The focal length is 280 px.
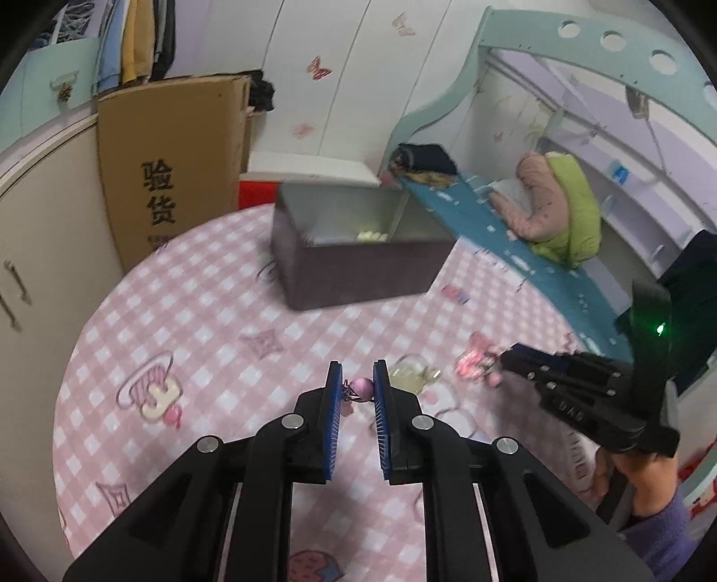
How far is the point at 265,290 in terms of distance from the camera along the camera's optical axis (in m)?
0.224

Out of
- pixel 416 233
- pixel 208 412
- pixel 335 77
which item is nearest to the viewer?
pixel 208 412

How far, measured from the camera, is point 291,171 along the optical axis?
1.144m

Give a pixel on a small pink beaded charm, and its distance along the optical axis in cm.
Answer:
(361, 387), 12.8 cm

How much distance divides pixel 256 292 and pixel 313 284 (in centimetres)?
5.5

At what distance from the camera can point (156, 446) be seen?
0.115 metres

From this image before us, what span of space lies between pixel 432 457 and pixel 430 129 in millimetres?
1747

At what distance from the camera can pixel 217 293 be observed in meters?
0.207

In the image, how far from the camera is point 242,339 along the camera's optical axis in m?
0.187

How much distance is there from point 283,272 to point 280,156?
51.49 inches

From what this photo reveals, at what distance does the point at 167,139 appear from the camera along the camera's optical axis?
1.701 ft

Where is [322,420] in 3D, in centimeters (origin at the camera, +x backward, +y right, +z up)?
(-7.5, -1.1, -3.5)

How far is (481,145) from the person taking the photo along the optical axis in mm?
1526

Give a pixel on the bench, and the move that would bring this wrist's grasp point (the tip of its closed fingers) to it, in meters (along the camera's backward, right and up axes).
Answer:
(215, 314), offset (-0.064, -0.111, 0.024)

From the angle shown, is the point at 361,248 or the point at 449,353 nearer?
the point at 361,248

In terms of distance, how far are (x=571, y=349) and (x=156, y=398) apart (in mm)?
441

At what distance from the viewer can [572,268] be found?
1300 mm

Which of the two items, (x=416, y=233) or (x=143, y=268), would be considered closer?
(x=143, y=268)

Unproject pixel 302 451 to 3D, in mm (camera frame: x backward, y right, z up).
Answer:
(-64, -15, -40)
